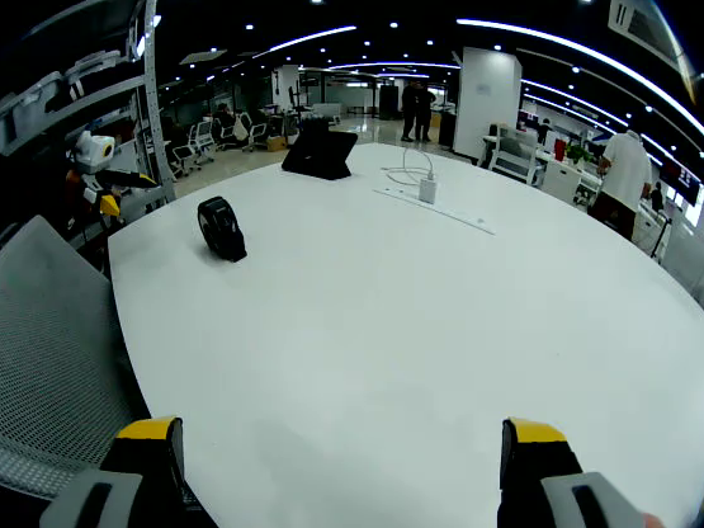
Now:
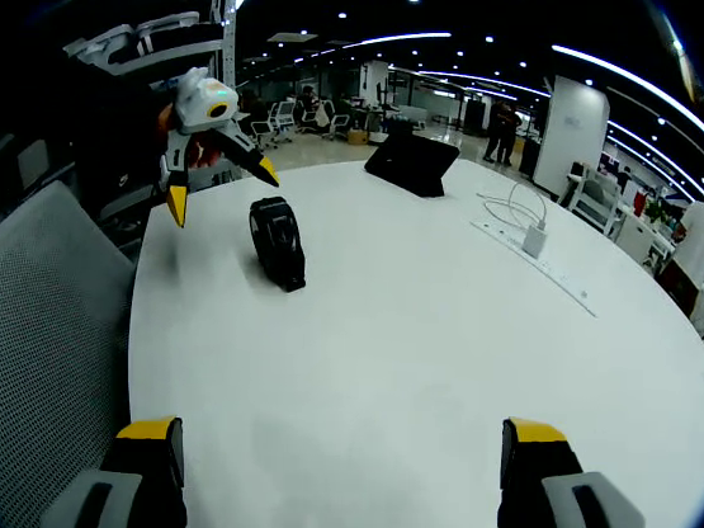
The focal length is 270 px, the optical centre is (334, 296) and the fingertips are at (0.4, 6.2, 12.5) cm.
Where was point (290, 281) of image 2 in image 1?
[236, 255]
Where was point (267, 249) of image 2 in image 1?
[215, 235]
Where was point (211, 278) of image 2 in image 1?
[175, 269]
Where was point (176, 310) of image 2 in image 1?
[152, 308]
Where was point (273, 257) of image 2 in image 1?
[220, 239]
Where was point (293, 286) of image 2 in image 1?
[238, 257]
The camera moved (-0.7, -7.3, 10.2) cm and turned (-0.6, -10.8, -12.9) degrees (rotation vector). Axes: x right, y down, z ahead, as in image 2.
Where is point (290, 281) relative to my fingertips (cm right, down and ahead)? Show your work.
Match in image 1: (236, 255)
Lens distortion: too large to triangulate
Depth ≈ 29.6 cm
Right of the camera = (x - centre x) × depth / focal length = (290 - 334) × 29.6 / 270 = -4.8 cm
Down from the camera = (y - centre y) × depth / focal length = (281 - 296) × 29.6 / 270 = -1.6 cm
Offset = (right, down, depth) - fingertips = (-4.8, -1.6, 29.6) - (0.4, 6.2, 12.5) = (-5.2, -7.8, 17.1) cm
Would the fingertips close on that exact spot? no
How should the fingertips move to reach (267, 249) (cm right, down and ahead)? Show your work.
Match in image 1: (215, 235)
Lens distortion: too large to triangulate
Depth ≈ 28.2 cm
Right of the camera ≈ -7.2 cm
Down from the camera ≈ -5.1 cm
Offset = (right, down, depth) - fingertips = (-7.2, -5.1, 28.2) - (0.4, 6.2, 12.5) = (-7.6, -11.3, 15.7) cm
Would the fingertips close on that exact spot? no
